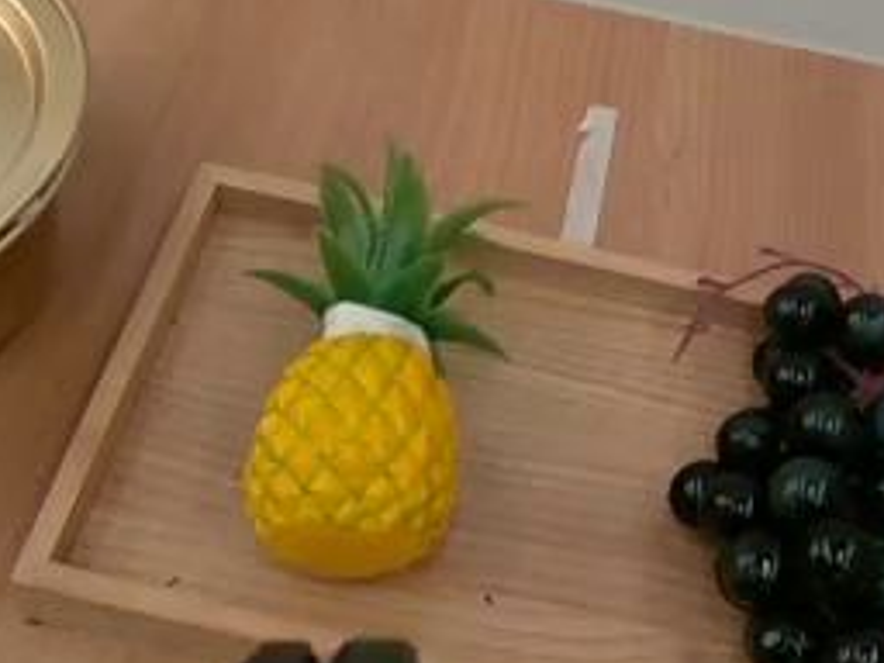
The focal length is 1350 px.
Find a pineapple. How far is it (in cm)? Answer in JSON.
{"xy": [357, 436], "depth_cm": 34.9}
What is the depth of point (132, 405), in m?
0.411
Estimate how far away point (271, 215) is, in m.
0.458
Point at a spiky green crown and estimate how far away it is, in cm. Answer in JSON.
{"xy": [388, 253], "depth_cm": 39.6}
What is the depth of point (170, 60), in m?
0.518
